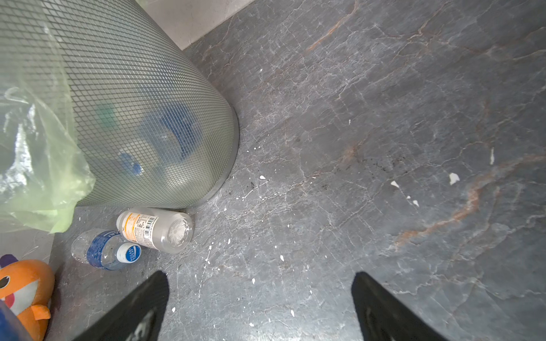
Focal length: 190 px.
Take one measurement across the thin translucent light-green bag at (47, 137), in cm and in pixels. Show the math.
Real size ≈ 15.7 cm
Opposite edges: (47, 24), (47, 231)
Apparent size = 231 − 24 = 207 px
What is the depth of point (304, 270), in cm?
22.8
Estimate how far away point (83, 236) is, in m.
0.378
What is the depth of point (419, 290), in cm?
17.8
